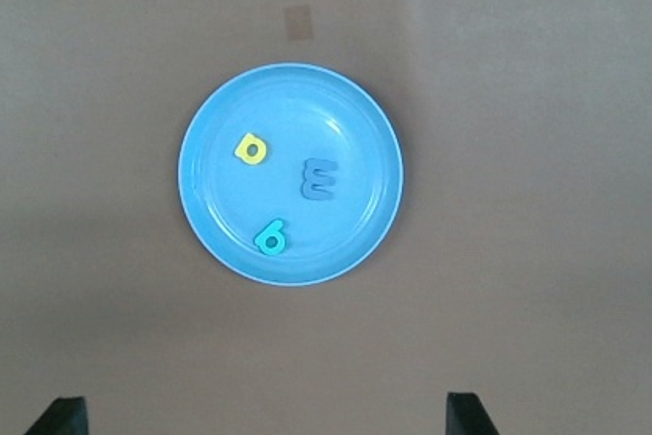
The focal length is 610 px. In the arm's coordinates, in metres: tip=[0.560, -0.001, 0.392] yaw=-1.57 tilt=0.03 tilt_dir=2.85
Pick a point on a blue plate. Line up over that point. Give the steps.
Blue plate: pixel (291, 169)
Where the gripper would land: (301, 194)
Offset right in the picture: about -0.008 m
Offset up in the picture: about 0.022 m
Picture right, in the arm's axes = (cos(yaw), sin(yaw)) = (cos(-1.57), sin(-1.57)) = (0.001, -1.000)
Picture up, in the arm's axes = (-sin(yaw), cos(yaw)) = (1.000, 0.001)
Move = offset right * picture right + offset up * picture up = -0.008 * (0.001, -1.000) + 0.022 * (1.000, 0.001) = (0.022, 0.008) m
Goal = tip + move = (0.560, -0.001) + (0.022, 0.008) = (0.582, 0.007) m
Distance to move = sqrt(0.022^2 + 0.008^2) = 0.023 m
Lined up before moving (within 0.02 m)? 0.023 >= 0.02, so no
